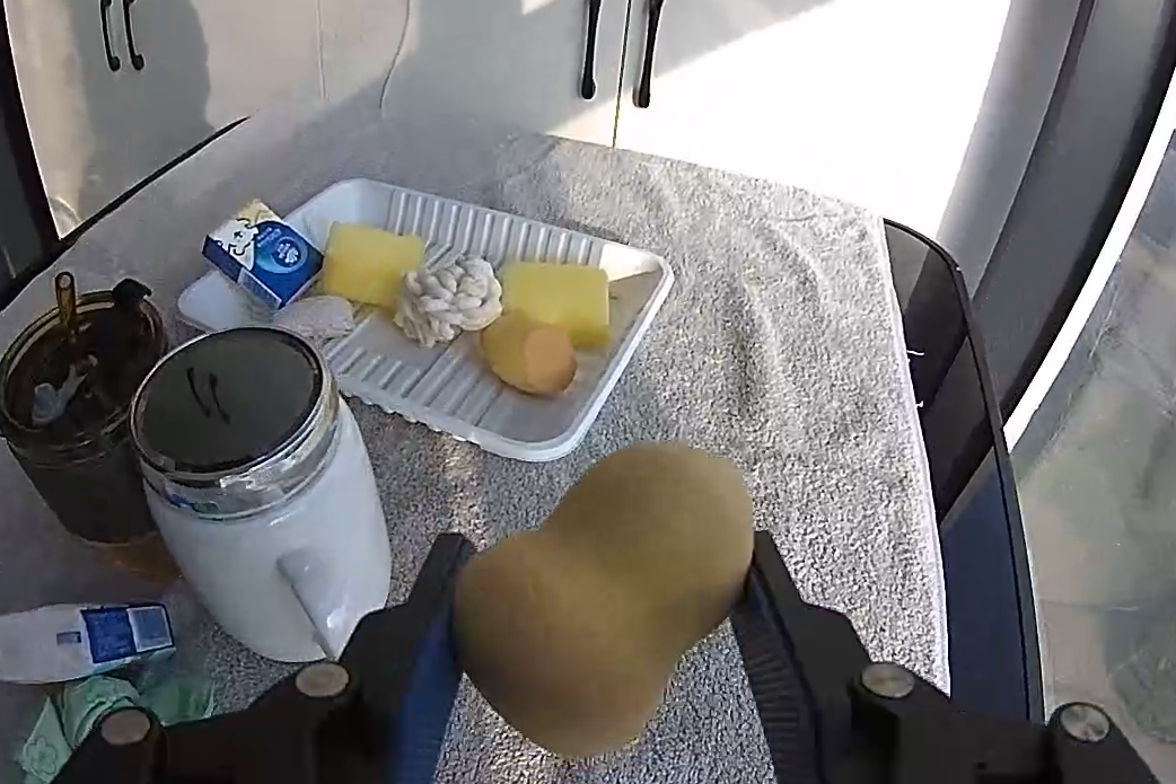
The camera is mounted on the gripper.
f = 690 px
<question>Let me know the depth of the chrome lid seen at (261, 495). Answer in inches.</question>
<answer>approximately 7.7 in</answer>
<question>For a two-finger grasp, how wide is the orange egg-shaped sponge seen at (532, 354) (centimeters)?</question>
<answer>approximately 4.0 cm</answer>
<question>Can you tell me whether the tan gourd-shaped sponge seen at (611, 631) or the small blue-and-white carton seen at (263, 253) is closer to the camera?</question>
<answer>the tan gourd-shaped sponge</answer>
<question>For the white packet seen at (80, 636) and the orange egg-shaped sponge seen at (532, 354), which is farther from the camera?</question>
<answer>the orange egg-shaped sponge</answer>
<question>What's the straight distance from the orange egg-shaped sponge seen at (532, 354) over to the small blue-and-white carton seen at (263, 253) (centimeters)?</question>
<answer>approximately 19.6 cm</answer>
